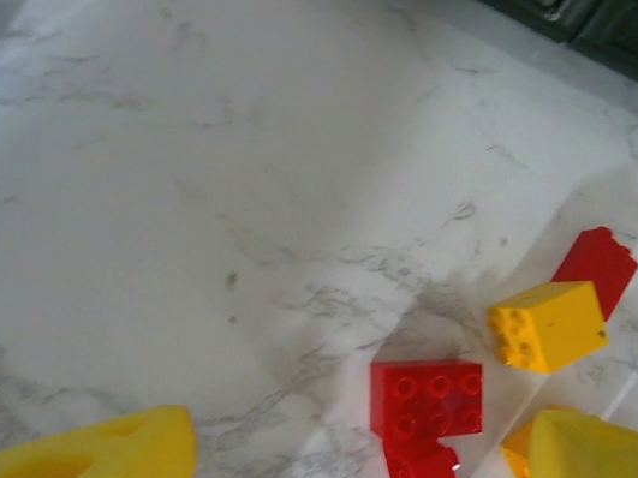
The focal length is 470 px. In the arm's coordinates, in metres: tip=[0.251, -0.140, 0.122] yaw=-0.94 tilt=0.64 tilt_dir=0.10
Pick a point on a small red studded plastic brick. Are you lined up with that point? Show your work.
Small red studded plastic brick: at (419, 399)
Spot straight below the gripper: (270, 359)
Error right in the picture: about 0.060 m
Error up in the picture: about -0.016 m
Picture right, in the arm's axes = (cos(yaw), sin(yaw)) = (cos(-0.94), sin(-0.94)) = (0.590, -0.808)
Picture up, in the arm's axes = (-sin(yaw), cos(yaw)) = (0.808, 0.590)
Move = error right * picture right + error up * picture up = 0.060 * (0.590, -0.808) + (-0.016) * (0.808, 0.590) = (0.022, -0.058) m
Goal = tip + move = (0.251, -0.140) + (0.022, -0.058) = (0.273, -0.198) m
Length of the move = sqrt(0.022^2 + (-0.058)^2) = 0.062 m
Lined up (within 0.02 m)? 0.062 >= 0.02, so no
